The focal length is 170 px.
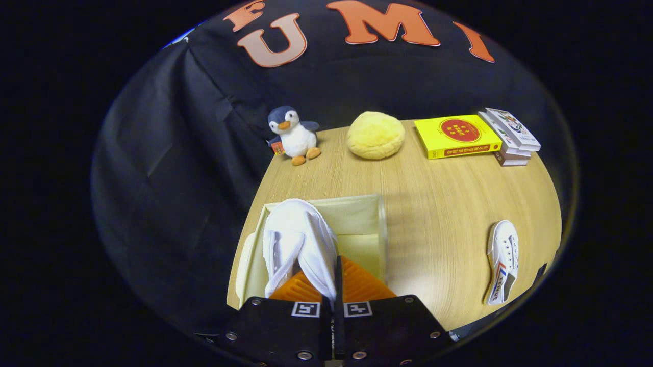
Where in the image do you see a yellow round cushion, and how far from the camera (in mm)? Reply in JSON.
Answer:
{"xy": [376, 135], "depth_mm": 390}

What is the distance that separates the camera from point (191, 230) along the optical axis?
0.52 meters

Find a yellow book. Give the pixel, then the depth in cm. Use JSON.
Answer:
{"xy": [456, 136], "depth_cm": 36.2}

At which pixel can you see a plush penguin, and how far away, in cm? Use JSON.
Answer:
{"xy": [294, 135], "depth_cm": 48.5}

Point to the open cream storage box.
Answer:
[379,229]

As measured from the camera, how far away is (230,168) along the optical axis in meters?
0.77

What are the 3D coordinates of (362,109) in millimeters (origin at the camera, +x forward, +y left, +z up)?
(603, -127, 377)

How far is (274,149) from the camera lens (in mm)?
519

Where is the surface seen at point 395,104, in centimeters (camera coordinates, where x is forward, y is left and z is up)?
(53.8, -24.9, 38.5)

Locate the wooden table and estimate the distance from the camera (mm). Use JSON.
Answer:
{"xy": [439, 204], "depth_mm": 330}

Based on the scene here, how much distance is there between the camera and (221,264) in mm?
602

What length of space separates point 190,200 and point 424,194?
869 mm

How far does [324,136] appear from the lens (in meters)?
0.61

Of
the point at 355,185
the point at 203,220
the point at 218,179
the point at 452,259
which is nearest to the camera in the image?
the point at 452,259

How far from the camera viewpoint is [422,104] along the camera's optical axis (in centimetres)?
50.0

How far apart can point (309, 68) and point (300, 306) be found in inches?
28.71

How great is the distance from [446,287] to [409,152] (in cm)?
42.2

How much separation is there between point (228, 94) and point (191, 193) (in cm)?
58.4

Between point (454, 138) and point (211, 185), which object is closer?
point (454, 138)

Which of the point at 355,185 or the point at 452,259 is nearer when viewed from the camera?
the point at 452,259

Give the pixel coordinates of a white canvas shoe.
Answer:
(296,239)

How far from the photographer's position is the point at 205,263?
52.0 cm

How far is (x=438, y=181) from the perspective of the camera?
1.192 ft
